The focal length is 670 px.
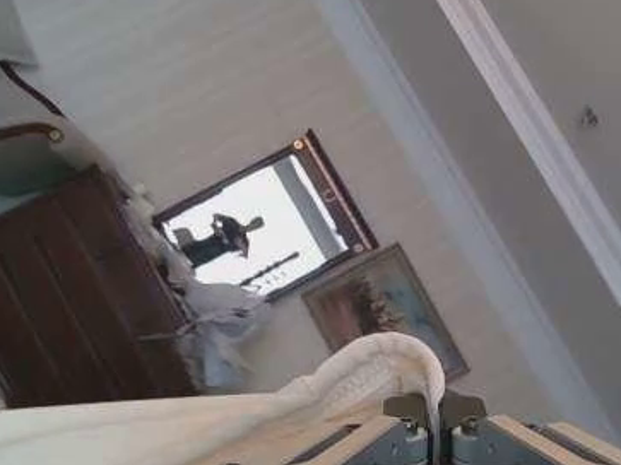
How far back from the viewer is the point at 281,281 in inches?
140.62

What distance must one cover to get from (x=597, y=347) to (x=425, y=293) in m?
0.948

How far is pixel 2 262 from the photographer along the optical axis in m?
3.143

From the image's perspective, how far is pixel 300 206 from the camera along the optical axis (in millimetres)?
3632

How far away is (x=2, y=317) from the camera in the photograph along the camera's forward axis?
10.187 feet

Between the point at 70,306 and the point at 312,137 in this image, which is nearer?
the point at 70,306

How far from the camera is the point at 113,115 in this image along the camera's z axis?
12.333 ft

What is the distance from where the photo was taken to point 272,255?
11.796 feet

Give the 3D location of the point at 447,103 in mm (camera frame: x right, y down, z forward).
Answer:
(686, -645, 3317)

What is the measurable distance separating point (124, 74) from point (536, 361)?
2737mm

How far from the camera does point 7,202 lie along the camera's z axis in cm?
366.7

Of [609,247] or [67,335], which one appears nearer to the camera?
[609,247]

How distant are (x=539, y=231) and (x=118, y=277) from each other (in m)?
1.935

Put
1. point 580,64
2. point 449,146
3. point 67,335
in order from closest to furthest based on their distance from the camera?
point 580,64 → point 67,335 → point 449,146

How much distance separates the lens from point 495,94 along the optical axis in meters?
2.750

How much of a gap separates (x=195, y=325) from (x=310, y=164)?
1091mm

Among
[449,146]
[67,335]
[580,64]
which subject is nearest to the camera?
[580,64]

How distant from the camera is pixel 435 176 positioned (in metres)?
3.715

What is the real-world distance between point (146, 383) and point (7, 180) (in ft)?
4.013

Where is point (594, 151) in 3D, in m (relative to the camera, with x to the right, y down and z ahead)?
(1.089, -0.314, 2.472)

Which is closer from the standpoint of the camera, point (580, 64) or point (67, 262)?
point (580, 64)

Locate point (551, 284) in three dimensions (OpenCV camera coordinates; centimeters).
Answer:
(120.2, 26.1, 322.1)

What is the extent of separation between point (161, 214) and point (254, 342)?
823mm
